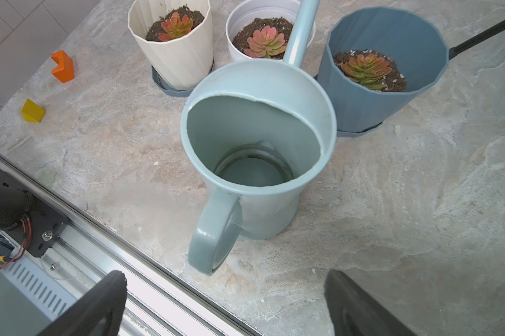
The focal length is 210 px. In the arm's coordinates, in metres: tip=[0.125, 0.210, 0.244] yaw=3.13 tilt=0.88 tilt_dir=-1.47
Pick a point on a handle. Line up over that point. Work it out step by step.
Handle: at (212, 231)
Going straight down, the gripper lands at: (248, 265)
Gap right in the picture ≈ -0.015 m
Gap up in the picture ≈ 0.024 m
Picture right, in the arm's axes = (cos(yaw), sin(yaw)) = (cos(3.13), sin(3.13)) = (-1.000, 0.012)
Picture up, in the arm's axes = (-sin(yaw), cos(yaw)) = (-0.012, -1.000)
Move = gap right · picture right + gap up · picture up = -0.015 · (-1.000, 0.012) + 0.024 · (-0.012, -1.000) = (0.015, -0.024) m
New position = tip + move = (0.125, 0.210) + (0.015, -0.024) = (0.140, 0.186) m
Distance to move = √(0.015² + (-0.024)²) = 0.028 m
Lined up before moving (within 0.02 m)? 0.028 ≥ 0.02, so no
